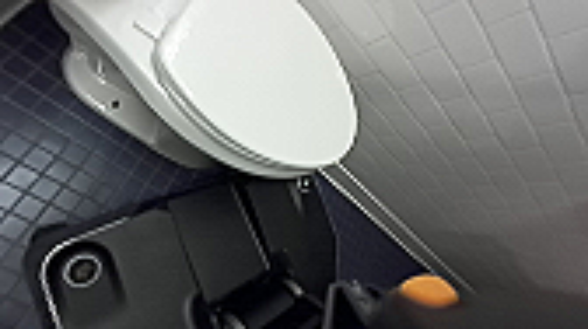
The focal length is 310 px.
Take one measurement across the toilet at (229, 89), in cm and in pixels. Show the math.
True size ≈ 68.5 cm
Edge pixels: (75, 89), (348, 89)
Apparent size = 348 - 75 = 273 px
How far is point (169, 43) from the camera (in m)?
0.483
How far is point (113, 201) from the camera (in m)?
0.828
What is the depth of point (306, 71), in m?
0.658
